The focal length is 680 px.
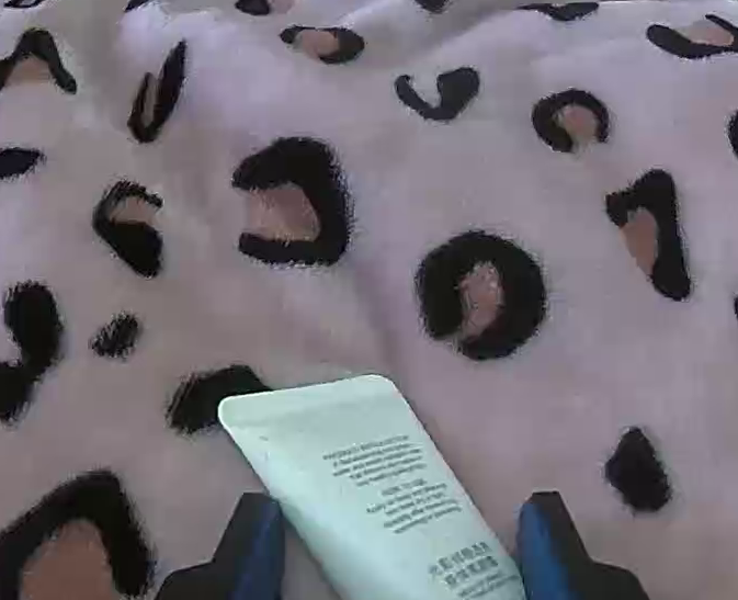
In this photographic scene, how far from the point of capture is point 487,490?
119mm

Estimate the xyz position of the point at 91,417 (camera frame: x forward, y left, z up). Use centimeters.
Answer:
(12.7, 5.6, -2.3)

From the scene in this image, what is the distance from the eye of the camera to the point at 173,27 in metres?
0.189

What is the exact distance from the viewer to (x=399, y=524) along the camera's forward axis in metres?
0.104

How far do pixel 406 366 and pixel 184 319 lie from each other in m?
0.050

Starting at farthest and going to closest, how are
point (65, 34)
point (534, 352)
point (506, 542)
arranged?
point (65, 34) > point (534, 352) > point (506, 542)

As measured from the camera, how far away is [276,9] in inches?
7.91

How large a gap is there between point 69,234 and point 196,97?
0.178 ft

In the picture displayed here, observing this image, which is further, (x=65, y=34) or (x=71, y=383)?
(x=65, y=34)

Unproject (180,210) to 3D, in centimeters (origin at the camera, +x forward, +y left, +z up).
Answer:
(16.7, 4.8, 2.3)

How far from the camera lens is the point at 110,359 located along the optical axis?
13.5cm

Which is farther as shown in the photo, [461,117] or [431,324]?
[461,117]

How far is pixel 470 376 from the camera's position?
0.433 ft

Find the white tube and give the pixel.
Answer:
(400,551)

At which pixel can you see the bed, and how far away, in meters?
(521, 35), 0.188 meters

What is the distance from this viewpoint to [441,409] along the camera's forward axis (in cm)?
12.8

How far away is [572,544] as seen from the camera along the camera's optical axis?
0.098 metres

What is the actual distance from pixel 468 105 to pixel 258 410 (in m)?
0.099

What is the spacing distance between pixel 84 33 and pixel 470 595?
199 millimetres
